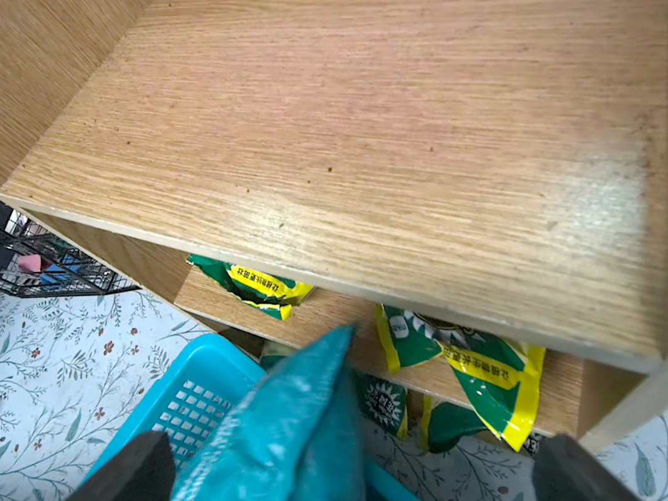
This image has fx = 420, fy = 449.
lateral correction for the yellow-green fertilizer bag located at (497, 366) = right 7 centimeters
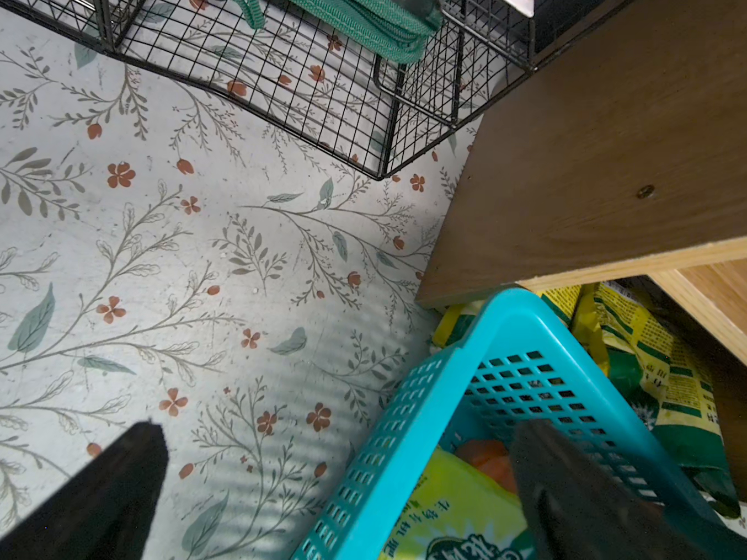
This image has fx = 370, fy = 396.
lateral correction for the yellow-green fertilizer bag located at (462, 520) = right 7 centimeters
